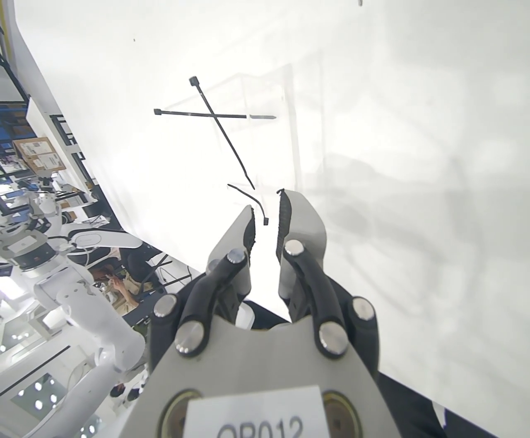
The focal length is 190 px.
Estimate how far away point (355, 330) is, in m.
0.063
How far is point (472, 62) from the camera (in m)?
0.080
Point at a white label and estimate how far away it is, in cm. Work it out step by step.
Position in the image: (284, 412)
Endpoints: (186, 412), (324, 412)
Size in the image = 324 - 186 = 138 px
Actual size ≈ 3.3 cm
Depth = focal length × actual size / size in the image = 190 × 3.3 / 138 = 4.5 cm
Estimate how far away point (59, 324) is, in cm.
371.0
